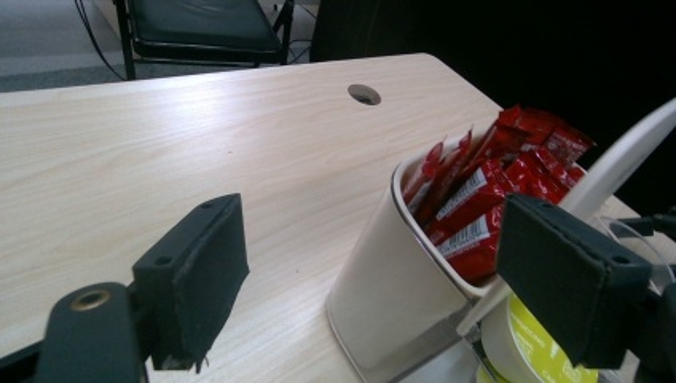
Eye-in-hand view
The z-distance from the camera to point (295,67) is 476 mm.
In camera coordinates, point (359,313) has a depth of 210 mm.
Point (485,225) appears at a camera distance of 154 mm.
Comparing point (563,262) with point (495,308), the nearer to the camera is point (563,262).
